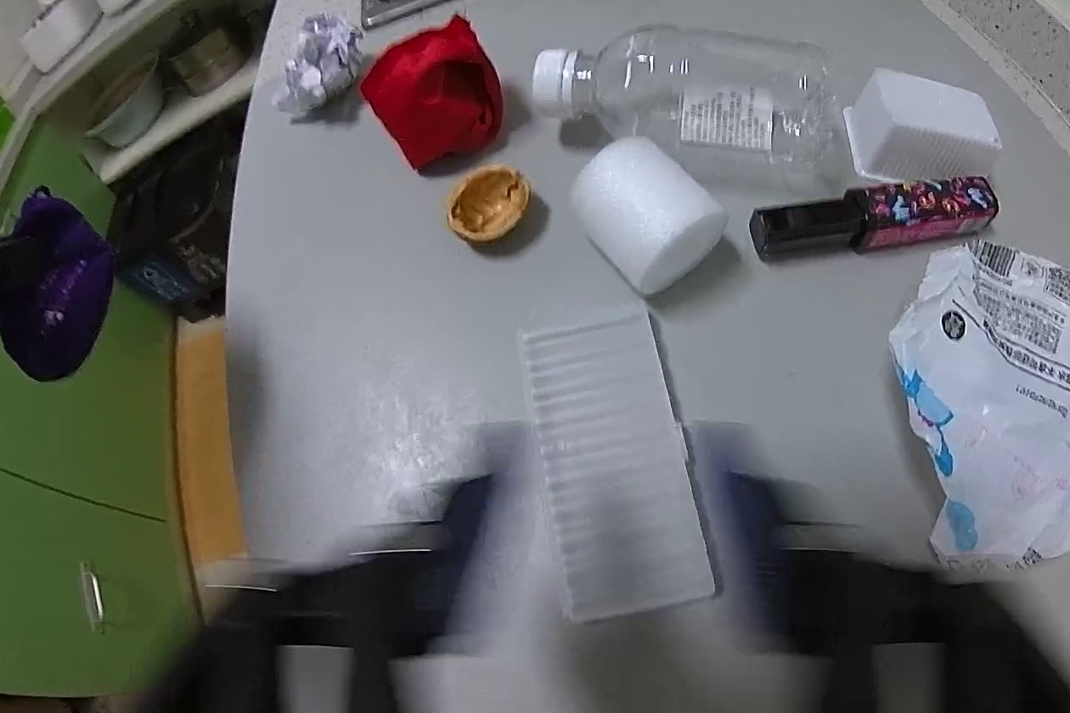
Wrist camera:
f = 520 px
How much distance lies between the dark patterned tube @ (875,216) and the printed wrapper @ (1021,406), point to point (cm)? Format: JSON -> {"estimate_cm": 9.6}
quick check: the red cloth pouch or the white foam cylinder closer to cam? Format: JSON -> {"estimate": "white foam cylinder"}
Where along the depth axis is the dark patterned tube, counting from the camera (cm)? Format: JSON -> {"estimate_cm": 19.2}
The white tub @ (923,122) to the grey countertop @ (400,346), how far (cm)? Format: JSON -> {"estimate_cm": 24.9}
